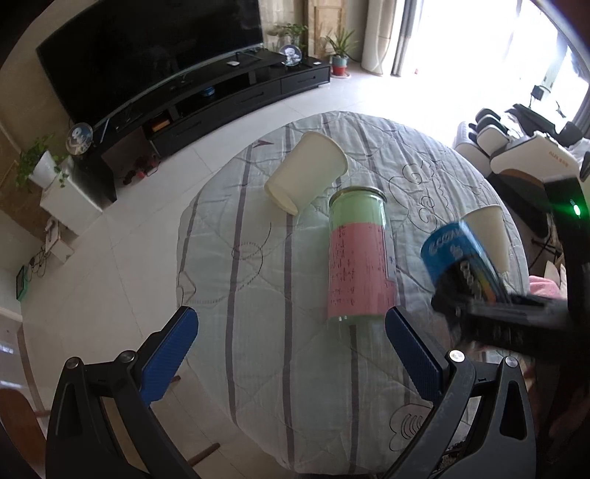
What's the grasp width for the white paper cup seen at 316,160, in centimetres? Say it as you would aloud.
Six centimetres
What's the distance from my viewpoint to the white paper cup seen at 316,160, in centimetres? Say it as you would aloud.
Twenty-five centimetres
